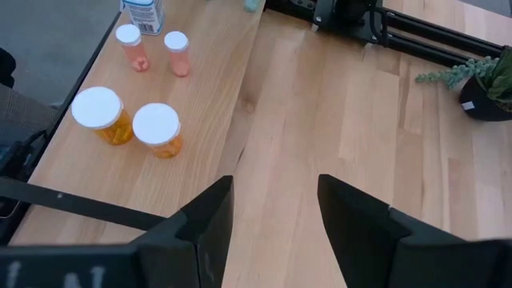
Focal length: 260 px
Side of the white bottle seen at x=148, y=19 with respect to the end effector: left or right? left
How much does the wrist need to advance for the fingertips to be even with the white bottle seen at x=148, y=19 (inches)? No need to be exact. 11 in
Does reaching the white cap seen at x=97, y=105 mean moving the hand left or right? left
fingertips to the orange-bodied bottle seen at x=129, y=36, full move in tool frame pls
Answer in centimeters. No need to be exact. 16 cm left, 6 cm up, 22 cm forward
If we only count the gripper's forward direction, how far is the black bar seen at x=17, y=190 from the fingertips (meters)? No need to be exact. 0.04 m
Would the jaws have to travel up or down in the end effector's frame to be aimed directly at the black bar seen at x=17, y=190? down
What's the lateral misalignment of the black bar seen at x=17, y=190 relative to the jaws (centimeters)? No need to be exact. 16 cm left
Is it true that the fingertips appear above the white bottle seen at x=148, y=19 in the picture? no
